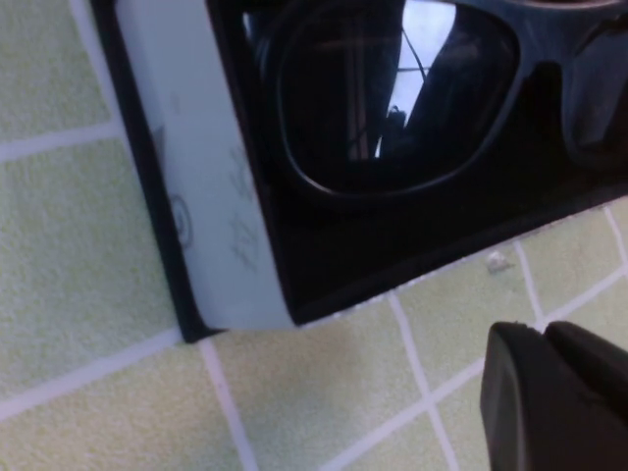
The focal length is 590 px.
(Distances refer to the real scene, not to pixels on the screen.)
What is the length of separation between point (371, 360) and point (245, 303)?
53 millimetres

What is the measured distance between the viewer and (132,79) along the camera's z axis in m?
0.122

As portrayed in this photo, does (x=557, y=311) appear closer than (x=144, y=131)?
No

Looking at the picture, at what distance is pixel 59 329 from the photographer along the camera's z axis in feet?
0.369

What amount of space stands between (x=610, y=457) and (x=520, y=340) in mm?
34

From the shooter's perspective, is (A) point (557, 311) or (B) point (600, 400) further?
(A) point (557, 311)

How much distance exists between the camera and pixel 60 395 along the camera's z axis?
111mm

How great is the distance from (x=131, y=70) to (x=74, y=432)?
0.235 ft

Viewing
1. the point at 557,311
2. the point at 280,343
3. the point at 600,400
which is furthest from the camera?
the point at 557,311

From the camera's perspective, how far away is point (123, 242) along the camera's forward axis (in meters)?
0.120

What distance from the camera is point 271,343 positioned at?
137 millimetres

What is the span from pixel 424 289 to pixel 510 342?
6.2 cm

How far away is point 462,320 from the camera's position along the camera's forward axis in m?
0.169

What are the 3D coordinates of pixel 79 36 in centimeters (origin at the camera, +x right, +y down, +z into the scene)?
(-4.6, -4.2, 12.1)

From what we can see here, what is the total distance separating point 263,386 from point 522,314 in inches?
3.53

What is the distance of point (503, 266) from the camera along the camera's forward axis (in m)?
0.180

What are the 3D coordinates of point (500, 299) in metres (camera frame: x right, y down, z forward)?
(0.057, 0.017, 0.178)

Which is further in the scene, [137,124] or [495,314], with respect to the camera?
[495,314]

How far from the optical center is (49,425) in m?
0.110

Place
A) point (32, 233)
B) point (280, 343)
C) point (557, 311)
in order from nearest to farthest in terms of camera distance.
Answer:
point (32, 233), point (280, 343), point (557, 311)

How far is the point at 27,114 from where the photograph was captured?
0.372 ft

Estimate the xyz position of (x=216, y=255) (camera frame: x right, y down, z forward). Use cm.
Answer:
(-1.8, 0.2, 11.4)
